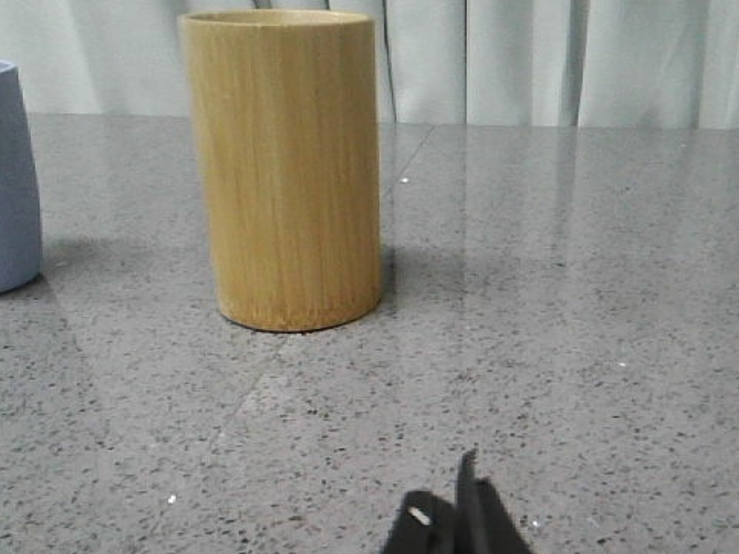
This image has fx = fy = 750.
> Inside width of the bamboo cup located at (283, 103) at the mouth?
About 7.6 centimetres.
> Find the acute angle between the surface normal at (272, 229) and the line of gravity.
About 89 deg.
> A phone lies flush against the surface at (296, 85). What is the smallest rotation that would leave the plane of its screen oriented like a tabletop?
About 89 deg.
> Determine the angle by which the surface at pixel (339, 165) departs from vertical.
About 0 deg.
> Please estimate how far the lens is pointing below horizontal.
About 23 deg.
